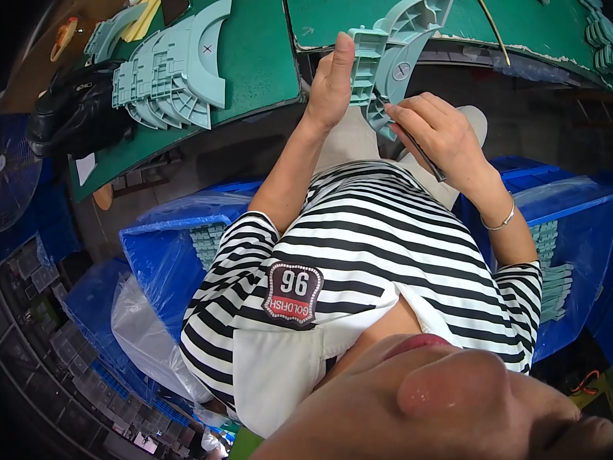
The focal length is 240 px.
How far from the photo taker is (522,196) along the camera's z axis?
407 millimetres

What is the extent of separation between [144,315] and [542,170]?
2282 mm

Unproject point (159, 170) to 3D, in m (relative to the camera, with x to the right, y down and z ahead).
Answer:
(-1.016, -0.407, 1.353)

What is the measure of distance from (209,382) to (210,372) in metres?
0.011

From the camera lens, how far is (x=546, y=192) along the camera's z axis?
37.7 cm

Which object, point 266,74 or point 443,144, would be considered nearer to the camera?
point 443,144

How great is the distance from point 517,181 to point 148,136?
1127 millimetres

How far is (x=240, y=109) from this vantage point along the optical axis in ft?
1.241

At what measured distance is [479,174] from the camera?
0.201 meters

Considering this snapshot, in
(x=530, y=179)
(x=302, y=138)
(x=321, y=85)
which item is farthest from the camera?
(x=530, y=179)

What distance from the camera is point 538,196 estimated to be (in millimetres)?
383

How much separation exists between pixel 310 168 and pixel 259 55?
24.6 cm

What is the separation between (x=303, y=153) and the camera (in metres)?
0.283

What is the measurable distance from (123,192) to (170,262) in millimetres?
938

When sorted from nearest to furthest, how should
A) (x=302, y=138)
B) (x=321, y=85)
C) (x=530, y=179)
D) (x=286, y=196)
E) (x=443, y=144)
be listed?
(x=443, y=144)
(x=321, y=85)
(x=302, y=138)
(x=286, y=196)
(x=530, y=179)

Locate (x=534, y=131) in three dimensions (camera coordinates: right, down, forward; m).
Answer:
(1.175, -0.538, 0.701)

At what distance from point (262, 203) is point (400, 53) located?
274 millimetres

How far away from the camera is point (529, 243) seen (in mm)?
225

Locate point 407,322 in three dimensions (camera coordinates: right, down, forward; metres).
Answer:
(0.094, 0.088, 0.197)

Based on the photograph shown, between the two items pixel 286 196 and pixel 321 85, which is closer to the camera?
pixel 321 85

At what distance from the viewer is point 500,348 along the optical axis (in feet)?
0.500

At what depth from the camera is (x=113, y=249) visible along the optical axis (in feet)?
5.156

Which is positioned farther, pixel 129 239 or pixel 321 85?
pixel 129 239
